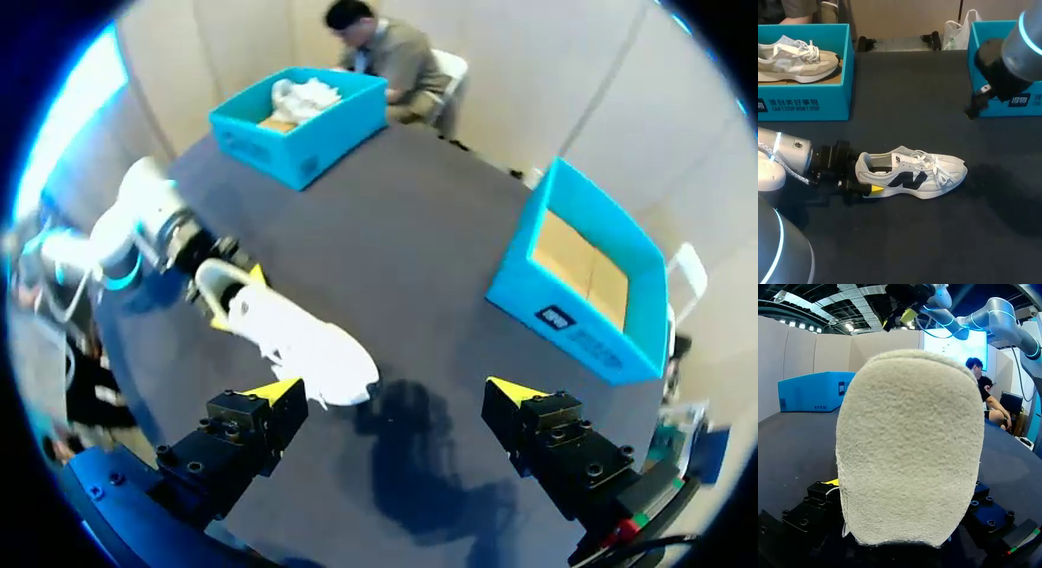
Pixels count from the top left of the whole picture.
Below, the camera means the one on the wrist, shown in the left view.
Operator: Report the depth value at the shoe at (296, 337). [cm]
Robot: 28 centimeters or so.
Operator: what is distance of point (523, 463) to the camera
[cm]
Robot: 7 centimeters or so.
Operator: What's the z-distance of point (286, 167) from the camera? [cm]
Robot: It's 40 centimeters away.
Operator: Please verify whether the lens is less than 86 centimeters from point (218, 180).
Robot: Yep.
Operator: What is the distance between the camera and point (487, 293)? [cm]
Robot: 39 centimeters, roughly.
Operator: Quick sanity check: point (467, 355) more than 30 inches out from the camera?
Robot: Nope.
